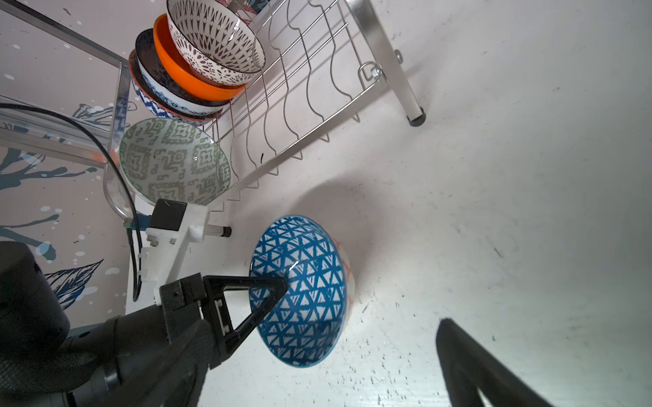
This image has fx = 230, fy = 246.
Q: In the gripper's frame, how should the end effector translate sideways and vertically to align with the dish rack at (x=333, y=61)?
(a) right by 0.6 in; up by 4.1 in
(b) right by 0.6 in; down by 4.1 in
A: (a) right by 0.6 in; up by 4.1 in
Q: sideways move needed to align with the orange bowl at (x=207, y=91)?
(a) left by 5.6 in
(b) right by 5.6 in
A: (a) left by 5.6 in
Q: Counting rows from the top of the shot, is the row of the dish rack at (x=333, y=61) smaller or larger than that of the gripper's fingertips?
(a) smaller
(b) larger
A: (a) smaller
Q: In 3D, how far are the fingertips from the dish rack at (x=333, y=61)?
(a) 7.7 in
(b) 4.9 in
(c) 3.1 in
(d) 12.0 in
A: (d) 12.0 in
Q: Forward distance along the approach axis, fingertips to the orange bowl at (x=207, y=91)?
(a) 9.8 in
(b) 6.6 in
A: (a) 9.8 in
